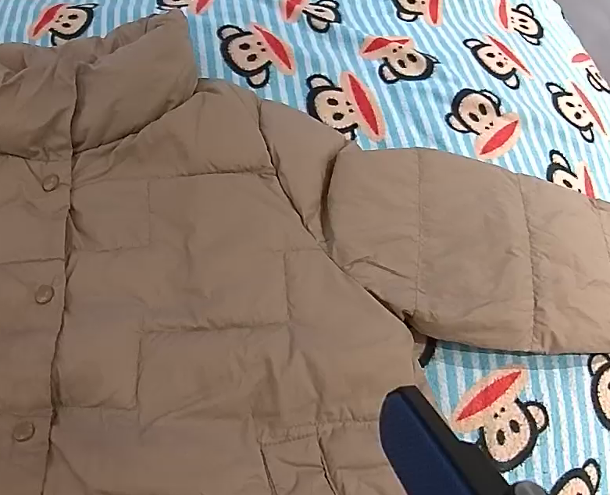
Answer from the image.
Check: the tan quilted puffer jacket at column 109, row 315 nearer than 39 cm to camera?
Yes

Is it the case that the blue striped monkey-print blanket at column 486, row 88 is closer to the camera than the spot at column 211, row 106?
No

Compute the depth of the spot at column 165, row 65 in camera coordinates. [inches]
It's about 14.3 in away.

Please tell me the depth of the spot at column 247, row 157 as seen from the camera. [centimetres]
I'd estimate 37.1 cm.

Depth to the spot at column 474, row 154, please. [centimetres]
It's 43.4 cm away.

